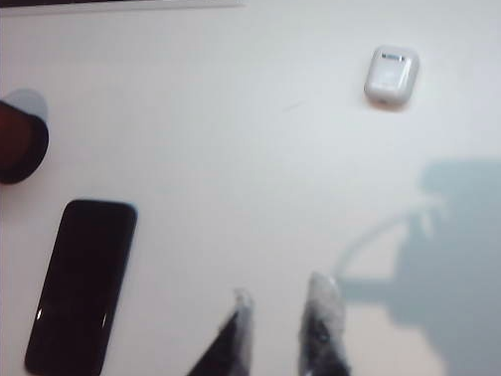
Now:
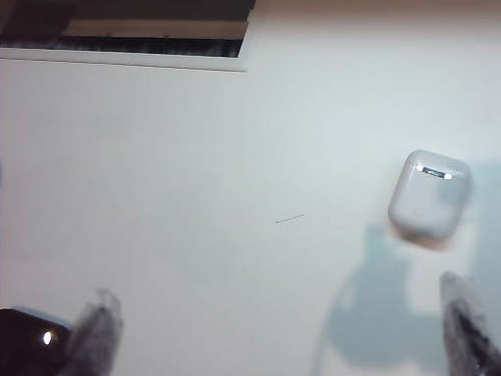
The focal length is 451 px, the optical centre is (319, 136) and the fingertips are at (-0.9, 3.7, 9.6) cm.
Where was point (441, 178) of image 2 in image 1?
[399, 60]
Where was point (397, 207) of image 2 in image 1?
[370, 83]
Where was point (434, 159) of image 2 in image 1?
[393, 49]
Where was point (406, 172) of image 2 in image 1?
[374, 60]
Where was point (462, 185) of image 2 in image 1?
[413, 63]
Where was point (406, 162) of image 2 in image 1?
[374, 54]
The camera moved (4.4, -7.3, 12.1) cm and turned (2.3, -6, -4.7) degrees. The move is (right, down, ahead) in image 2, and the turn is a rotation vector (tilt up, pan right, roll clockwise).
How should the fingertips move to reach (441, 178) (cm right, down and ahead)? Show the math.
In image 1: (399, 60)
Lens distortion: small
Without the rotation = (399, 60) rotated by (-2.3, 6, 4.7) degrees = (454, 86)
Parallax in y = 86 - 178 = -92 px
Pixels from centre = 86 - 136 = -50 px
Depth = (focal length · move down - pixels from centre · move ahead) / parallax = (451 · (-7.3) - (-50) · 12.1) / (-92) = (-3292.3 - (-605)) / (-92) = -2687.3 / (-92) = 29.2 cm
Right of the camera = (x - centre x) · depth / focal length = (441 - 319) · 29.2 / 451 = 7.9 cm
Down from the camera = (y - centre y) · depth / focal length = (178 - 136) · 29.2 / 451 = 2.7 cm
From the fingertips = (right, down, depth) - fingertips = (7.9, 2.7, 29.2) - (-0.9, 3.7, 9.6) = (8.8, -1.0, 19.6) cm
Is that point where the fingertips would close? no
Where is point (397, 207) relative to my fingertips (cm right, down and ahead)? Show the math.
In image 1: (370, 83)
Lens distortion: small
Without the rotation = (370, 83) rotated by (-2.3, 6, 4.7) degrees = (422, 107)
Parallax in y = 107 - 207 = -100 px
Pixels from centre = 107 - 136 = -29 px
Depth = (focal length · move down - pixels from centre · move ahead) / parallax = (451 · (-7.3) - (-29) · 12.1) / (-100) = (-3292.3 - (-350.9)) / (-100) = -2941.4 / (-100) = 29.4 cm
Right of the camera = (x - centre x) · depth / focal length = (397 - 319) · 29.4 / 451 = 5.1 cm
Down from the camera = (y - centre y) · depth / focal length = (207 - 136) · 29.4 / 451 = 4.6 cm
From the fingertips = (right, down, depth) - fingertips = (5.1, 4.6, 29.4) - (-0.9, 3.7, 9.6) = (6.0, 0.9, 19.8) cm
Is that point where the fingertips would close? no
